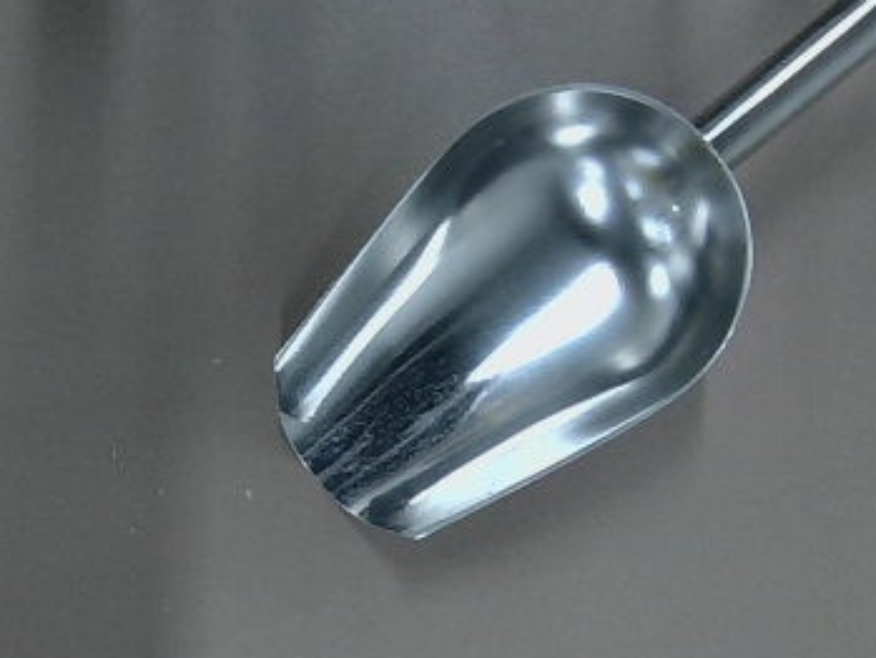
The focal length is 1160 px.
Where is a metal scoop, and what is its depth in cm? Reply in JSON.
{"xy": [548, 287], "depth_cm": 34.2}
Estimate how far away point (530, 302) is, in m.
0.342
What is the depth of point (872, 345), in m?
0.370
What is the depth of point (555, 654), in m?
0.367
